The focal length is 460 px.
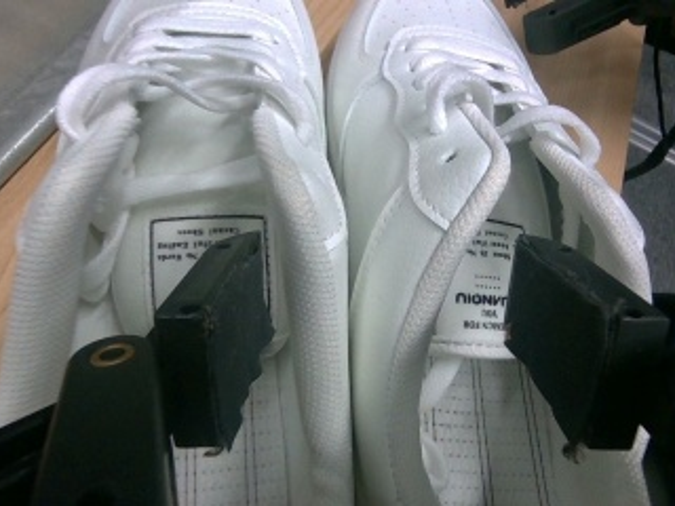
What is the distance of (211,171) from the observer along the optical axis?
0.444ft

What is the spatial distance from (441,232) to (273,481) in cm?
8.9

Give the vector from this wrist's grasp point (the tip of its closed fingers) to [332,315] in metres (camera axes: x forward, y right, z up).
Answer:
(-0.011, -0.013, -0.006)

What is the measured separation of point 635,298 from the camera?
0.073m

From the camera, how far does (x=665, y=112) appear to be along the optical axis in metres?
1.097

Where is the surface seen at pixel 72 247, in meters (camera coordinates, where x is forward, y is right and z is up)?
(0.095, -0.054, 0.001)

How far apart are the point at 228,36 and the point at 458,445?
0.157 metres

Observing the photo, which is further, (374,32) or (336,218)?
(374,32)

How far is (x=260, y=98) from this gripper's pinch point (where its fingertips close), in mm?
59

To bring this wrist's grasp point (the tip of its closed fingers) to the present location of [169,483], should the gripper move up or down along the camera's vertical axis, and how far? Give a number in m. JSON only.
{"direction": "down", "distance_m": 0.018}

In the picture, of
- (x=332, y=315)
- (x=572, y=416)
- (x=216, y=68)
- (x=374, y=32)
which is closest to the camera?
(x=572, y=416)

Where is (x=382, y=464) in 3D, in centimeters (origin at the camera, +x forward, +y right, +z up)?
(10.9, 1.1, -5.1)

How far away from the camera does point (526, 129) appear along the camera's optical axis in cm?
14.4

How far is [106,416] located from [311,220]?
0.054 m

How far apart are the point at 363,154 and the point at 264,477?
4.10 inches

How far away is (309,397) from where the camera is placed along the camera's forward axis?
0.342 ft

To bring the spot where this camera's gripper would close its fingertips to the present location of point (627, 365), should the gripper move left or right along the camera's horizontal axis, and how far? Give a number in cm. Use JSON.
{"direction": "right", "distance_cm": 3.3}

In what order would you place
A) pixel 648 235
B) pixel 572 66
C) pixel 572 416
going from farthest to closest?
1. pixel 648 235
2. pixel 572 66
3. pixel 572 416

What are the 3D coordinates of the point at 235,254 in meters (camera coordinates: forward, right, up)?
(0.091, -0.020, 0.000)

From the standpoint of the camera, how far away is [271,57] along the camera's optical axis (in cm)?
14.2

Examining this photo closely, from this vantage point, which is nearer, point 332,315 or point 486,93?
point 332,315

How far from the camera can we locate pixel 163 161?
0.138 m

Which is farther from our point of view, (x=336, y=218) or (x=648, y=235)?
(x=648, y=235)

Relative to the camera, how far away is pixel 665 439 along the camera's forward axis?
6.5 cm

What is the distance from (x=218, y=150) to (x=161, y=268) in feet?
0.127

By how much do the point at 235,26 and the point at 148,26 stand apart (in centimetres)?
2.8

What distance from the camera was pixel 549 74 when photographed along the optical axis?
0.938 feet
